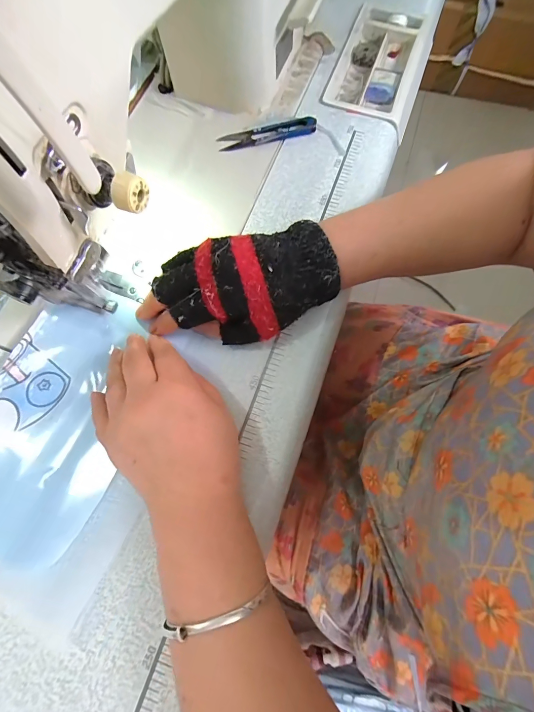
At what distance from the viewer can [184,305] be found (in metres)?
0.241

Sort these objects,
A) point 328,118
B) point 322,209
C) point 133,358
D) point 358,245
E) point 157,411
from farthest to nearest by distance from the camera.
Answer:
point 328,118 → point 322,209 → point 358,245 → point 133,358 → point 157,411

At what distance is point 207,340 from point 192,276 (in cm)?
6.1

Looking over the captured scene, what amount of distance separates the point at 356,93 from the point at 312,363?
33.6 centimetres

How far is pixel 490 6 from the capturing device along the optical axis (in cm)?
111.1

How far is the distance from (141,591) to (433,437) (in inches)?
10.04

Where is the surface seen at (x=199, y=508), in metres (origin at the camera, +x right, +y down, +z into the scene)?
(-0.040, 0.091, 0.191)

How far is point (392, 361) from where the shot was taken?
42.8 cm

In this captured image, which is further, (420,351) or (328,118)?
(420,351)

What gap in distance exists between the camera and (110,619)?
224 millimetres

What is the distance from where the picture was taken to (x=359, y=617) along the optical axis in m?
0.337

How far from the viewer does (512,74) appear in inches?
47.02

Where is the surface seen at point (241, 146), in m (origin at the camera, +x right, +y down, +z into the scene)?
(-0.027, -0.225, 0.345)

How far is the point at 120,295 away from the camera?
0.950 ft

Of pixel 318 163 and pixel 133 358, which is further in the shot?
pixel 318 163

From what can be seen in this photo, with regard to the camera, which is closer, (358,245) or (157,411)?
(157,411)

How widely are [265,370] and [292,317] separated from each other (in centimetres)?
5.1

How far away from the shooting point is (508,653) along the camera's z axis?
0.502 feet

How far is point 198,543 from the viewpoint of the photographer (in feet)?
0.603

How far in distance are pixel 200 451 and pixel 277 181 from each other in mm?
280

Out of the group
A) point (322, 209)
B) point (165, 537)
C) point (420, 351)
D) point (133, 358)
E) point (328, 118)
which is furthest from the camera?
point (420, 351)

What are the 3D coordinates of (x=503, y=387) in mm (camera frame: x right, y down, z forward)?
(155, 20, 210)
